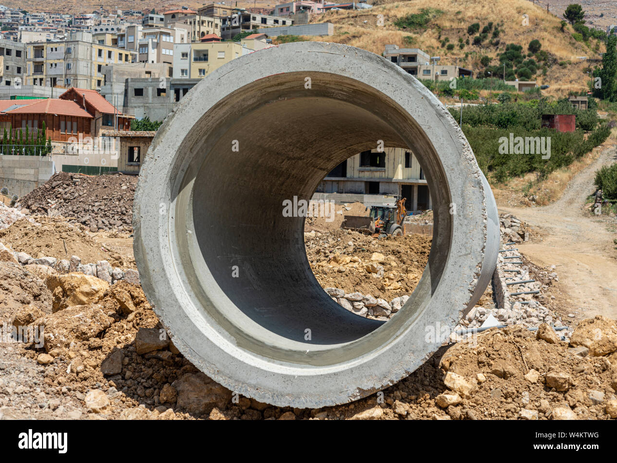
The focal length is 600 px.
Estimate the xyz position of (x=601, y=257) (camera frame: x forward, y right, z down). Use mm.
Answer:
(19922, 9686, 848)

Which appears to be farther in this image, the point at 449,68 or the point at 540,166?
the point at 449,68

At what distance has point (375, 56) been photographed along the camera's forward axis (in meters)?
5.30

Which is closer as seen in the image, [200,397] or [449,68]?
[200,397]

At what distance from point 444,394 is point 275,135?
11.6 ft

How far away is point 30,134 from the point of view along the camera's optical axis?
4228cm

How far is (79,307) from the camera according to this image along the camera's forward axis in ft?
24.3

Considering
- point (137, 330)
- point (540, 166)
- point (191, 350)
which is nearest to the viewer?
point (191, 350)

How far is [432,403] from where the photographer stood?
5605mm

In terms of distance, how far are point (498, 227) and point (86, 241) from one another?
11568 mm

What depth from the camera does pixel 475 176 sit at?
5180 millimetres

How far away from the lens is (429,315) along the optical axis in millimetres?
5238

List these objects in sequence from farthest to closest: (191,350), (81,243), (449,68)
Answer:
(449,68) > (81,243) > (191,350)

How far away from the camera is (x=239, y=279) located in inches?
283

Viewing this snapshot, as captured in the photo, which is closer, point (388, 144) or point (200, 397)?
point (200, 397)

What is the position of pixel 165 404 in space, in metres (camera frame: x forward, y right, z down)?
(6.12, -1.46, 1.75)

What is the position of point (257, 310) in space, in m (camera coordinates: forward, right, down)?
(6.83, -0.58, 0.90)

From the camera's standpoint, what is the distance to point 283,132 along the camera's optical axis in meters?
7.24

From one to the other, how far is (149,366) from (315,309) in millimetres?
2426

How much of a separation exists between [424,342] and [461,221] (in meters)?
1.09

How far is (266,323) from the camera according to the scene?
6.59m

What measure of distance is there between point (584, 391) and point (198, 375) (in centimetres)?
375
